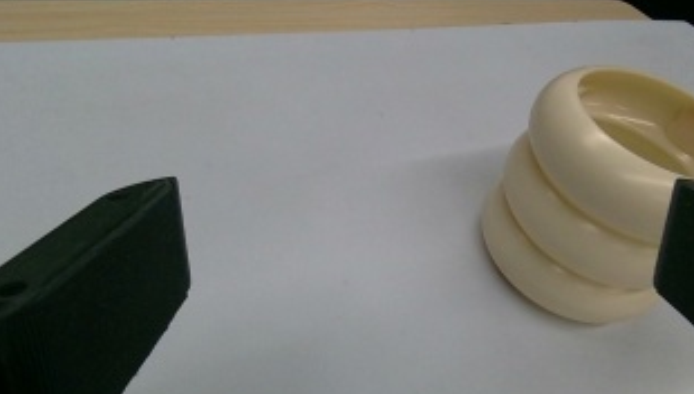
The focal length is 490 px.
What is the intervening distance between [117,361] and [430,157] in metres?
0.261

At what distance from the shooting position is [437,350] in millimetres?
222

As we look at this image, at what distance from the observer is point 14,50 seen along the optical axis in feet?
1.064

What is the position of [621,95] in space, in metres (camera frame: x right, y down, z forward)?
(0.141, -0.052, 0.236)

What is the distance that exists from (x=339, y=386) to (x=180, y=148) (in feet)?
0.532

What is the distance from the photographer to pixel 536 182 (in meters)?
0.213

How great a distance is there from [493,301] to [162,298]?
0.647 feet

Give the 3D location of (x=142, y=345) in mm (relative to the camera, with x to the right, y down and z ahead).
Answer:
(-31, 23, 77)

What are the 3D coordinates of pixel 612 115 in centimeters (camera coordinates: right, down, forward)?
(13.8, -4.3, 24.0)

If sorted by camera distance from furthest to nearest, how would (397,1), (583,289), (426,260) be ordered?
(397,1)
(426,260)
(583,289)

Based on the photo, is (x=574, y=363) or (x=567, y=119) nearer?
(x=567, y=119)

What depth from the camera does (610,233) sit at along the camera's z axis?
7.67 inches

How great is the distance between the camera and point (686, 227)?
82mm

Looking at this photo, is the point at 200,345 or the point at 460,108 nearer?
the point at 200,345

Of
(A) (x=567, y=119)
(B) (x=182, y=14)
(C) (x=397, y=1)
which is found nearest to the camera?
(A) (x=567, y=119)

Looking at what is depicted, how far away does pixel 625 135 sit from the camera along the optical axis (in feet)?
0.789

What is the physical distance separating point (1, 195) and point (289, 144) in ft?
0.478

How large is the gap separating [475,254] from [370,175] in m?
0.078

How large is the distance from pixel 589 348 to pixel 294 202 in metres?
0.170

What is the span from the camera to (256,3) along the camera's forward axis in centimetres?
44.3

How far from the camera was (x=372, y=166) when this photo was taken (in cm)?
29.9

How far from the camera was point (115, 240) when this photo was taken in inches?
2.79
